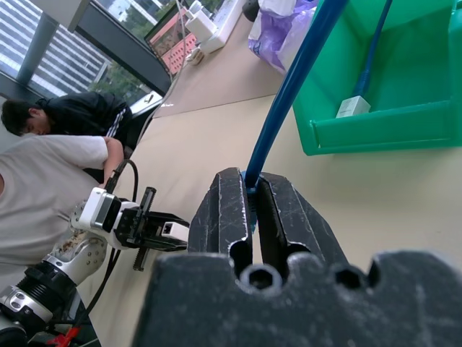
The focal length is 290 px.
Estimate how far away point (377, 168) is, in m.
0.221
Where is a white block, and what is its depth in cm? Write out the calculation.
Location: (354, 107)
Opposite edges: (338, 109), (367, 103)
Apparent size = √((367 − 338)² + (109 − 103)²) = 30 px
Actual size ≈ 2.4 cm
Depth = focal length × actual size ÷ apparent size = 290 × 2.4 ÷ 30 = 23.2 cm
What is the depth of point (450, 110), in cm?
16.5
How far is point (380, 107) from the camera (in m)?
0.243
